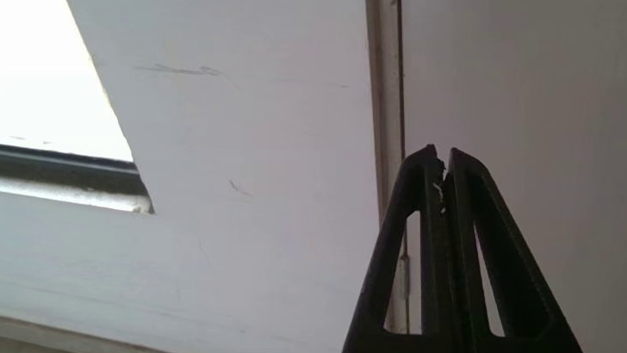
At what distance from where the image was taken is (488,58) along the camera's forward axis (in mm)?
635

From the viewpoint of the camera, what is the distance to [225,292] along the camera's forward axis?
1069mm

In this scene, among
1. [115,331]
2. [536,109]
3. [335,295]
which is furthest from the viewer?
[115,331]

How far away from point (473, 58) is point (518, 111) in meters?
0.089

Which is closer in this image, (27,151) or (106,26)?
(106,26)

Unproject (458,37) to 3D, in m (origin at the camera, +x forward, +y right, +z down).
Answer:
(0.632, 0.167, -0.159)

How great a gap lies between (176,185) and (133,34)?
25.5cm

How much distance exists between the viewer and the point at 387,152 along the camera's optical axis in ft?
2.525

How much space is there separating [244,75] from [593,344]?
27.42 inches

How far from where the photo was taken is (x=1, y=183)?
1095 millimetres

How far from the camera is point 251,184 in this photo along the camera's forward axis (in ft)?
2.813

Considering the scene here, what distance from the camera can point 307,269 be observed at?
94.5 cm

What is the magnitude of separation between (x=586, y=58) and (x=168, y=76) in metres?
0.519

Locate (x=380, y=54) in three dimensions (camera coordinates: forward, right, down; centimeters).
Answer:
(67.9, 8.3, -14.6)

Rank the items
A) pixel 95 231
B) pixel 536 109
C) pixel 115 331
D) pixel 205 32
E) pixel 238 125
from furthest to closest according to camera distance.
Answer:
1. pixel 115 331
2. pixel 95 231
3. pixel 238 125
4. pixel 205 32
5. pixel 536 109

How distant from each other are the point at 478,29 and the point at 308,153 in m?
0.284

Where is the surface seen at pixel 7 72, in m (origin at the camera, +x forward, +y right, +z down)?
(0.989, -0.486, -0.166)

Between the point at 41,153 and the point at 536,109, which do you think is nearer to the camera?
the point at 536,109

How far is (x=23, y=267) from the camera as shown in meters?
1.251

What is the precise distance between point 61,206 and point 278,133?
49.2 cm

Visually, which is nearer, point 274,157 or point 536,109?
point 536,109

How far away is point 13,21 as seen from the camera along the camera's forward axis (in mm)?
908

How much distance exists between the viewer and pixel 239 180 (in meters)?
0.861
